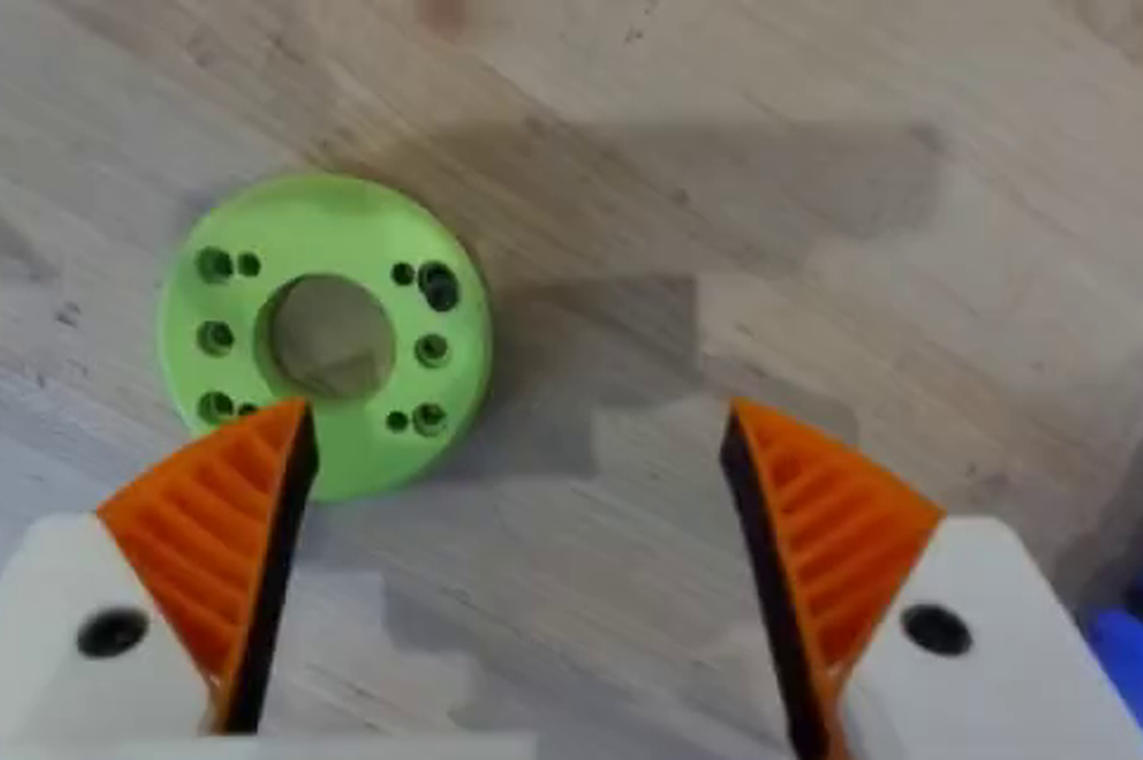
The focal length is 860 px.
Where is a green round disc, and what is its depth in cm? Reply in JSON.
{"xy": [322, 225], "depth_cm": 22.3}
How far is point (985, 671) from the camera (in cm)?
13.9
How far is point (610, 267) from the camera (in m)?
0.247
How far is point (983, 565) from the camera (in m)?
0.160
